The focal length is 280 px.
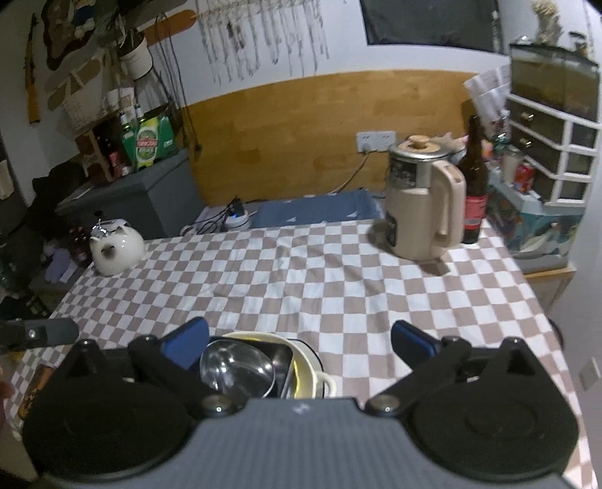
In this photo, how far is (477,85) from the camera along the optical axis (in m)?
0.822

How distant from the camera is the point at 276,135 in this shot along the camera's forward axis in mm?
1192

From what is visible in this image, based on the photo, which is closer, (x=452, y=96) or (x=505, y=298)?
(x=505, y=298)

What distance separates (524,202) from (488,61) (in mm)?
729

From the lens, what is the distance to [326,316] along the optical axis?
473 millimetres

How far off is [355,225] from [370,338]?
1.084 feet

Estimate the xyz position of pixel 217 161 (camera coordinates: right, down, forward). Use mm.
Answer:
(-403, -401, 1287)

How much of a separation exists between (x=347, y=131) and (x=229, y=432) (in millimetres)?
1238

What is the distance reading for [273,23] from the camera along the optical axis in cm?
90.8

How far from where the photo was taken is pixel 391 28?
88.5cm

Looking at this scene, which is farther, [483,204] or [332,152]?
[332,152]

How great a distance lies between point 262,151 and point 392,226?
2.866 feet

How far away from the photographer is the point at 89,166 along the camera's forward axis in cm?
107.1

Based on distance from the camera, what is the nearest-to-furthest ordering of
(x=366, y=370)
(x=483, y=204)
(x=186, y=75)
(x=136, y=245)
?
(x=366, y=370)
(x=483, y=204)
(x=136, y=245)
(x=186, y=75)

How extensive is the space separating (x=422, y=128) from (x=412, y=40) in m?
0.408

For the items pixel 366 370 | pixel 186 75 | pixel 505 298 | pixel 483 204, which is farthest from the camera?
pixel 186 75

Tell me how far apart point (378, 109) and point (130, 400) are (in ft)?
4.072

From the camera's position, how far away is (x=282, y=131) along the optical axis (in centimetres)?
118.2

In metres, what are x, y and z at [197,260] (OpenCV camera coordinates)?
(-0.262, 0.040, 0.682)

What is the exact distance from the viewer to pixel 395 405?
0.052 meters

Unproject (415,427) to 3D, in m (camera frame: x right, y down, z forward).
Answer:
(0.023, 0.036, 0.044)

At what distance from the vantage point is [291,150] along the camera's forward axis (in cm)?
122.6
